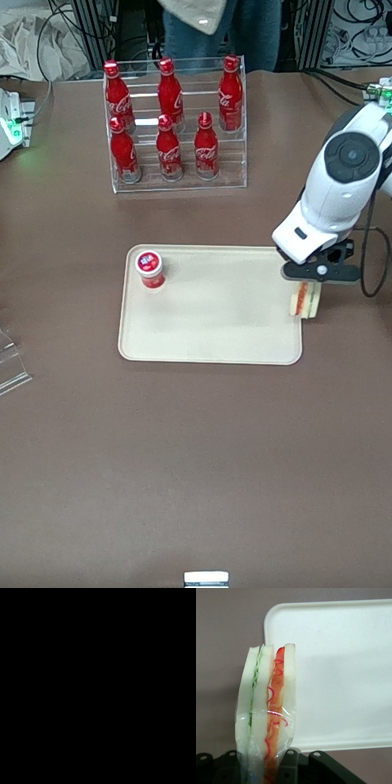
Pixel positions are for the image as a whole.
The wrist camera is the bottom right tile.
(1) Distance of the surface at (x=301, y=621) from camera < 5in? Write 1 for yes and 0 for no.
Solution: 0
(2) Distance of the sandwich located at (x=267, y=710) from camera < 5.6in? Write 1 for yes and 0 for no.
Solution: 1
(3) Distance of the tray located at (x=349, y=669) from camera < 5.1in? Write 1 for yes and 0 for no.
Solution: 0
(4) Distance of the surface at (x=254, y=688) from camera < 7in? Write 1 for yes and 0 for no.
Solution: 1
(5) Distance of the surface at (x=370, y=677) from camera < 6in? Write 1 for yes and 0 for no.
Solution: 0
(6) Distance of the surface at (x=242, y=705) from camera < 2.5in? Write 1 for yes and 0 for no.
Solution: 0
